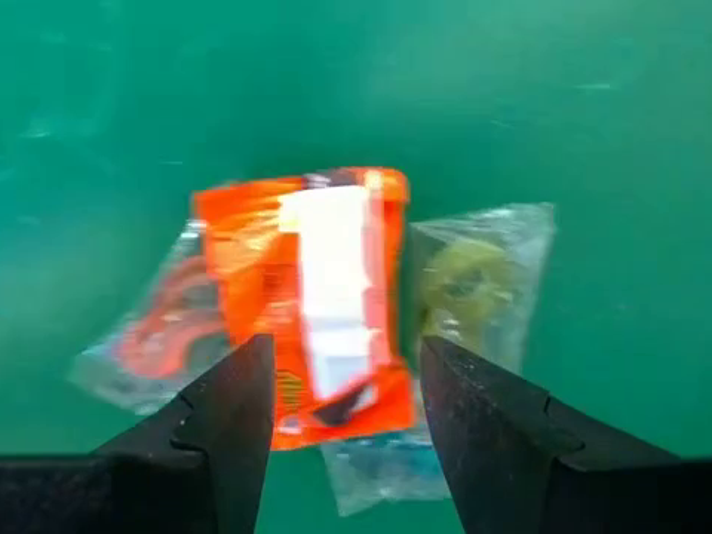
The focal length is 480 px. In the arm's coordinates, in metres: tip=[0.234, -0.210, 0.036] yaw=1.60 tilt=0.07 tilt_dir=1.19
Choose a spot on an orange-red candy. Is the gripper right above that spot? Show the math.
Orange-red candy: pixel (309, 303)
Spot straight below the gripper: (343, 332)
Error right in the picture ≈ -0.009 m
Error up in the picture ≈ 0.007 m
Picture right, in the arm's axes = (cos(yaw), sin(yaw)) = (cos(1.60), sin(1.60)) = (-0.029, 1.000)
Picture up, in the arm's axes = (-sin(yaw), cos(yaw)) = (-1.000, -0.029)
Move = error right · picture right + error up · picture up = -0.009 · (-0.029, 1.000) + 0.007 · (-1.000, -0.029) = (-0.007, -0.009) m
New position = tip + move = (0.234, -0.210) + (-0.007, -0.009) = (0.227, -0.219) m
Distance to move = √((-0.007)² + (-0.009)²) = 0.011 m
Lined up (within 0.02 m)? 0.011 < 0.02, so yes
